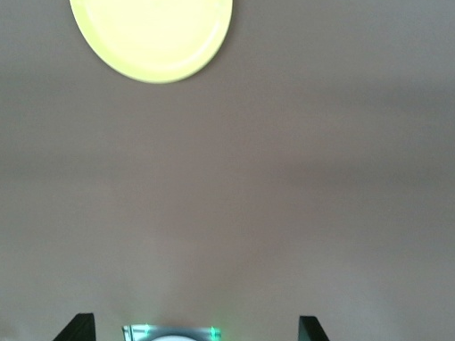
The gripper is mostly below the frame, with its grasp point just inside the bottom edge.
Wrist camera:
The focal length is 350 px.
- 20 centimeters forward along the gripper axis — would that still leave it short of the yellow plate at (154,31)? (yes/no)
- Yes.
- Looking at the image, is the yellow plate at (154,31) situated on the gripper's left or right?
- Left.
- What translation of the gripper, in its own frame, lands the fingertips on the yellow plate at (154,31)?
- Left: 7.0 centimeters; up: 23.2 centimeters; forward: 28.4 centimeters.
